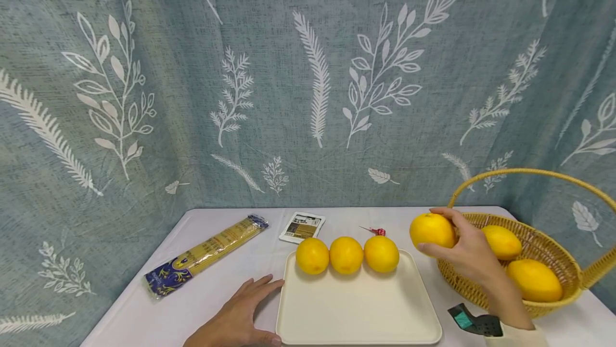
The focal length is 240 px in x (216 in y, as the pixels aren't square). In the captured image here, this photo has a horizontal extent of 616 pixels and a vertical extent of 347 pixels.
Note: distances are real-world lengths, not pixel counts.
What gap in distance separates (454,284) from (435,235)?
187mm

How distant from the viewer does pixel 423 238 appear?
41.6 cm

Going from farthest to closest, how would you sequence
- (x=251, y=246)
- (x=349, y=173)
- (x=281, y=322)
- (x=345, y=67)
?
(x=349, y=173)
(x=251, y=246)
(x=345, y=67)
(x=281, y=322)

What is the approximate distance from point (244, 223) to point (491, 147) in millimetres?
693

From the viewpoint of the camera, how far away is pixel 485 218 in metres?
0.60

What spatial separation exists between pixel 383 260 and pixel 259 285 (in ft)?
0.88

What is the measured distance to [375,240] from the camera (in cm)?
54.6

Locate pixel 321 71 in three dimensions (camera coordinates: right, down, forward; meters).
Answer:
(0.005, -0.240, 0.508)

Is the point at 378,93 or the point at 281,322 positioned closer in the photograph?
the point at 281,322

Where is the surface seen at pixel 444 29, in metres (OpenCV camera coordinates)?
(0.246, -0.310, 0.465)

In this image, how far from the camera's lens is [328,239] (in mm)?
619

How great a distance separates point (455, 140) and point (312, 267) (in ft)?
1.62

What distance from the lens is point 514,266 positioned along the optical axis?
18.69 inches

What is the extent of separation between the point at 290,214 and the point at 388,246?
311 millimetres

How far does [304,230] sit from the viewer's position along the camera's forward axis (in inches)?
25.42

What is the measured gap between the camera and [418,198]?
73.0cm

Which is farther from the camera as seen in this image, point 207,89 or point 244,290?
point 207,89

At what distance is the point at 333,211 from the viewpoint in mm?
745

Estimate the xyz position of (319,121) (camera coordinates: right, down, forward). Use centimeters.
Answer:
(0.1, -13.7, 57.6)

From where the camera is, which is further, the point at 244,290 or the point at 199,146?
the point at 199,146

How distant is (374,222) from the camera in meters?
0.70

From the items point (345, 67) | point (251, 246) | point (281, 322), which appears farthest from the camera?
point (251, 246)

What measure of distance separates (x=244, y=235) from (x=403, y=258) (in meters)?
0.41
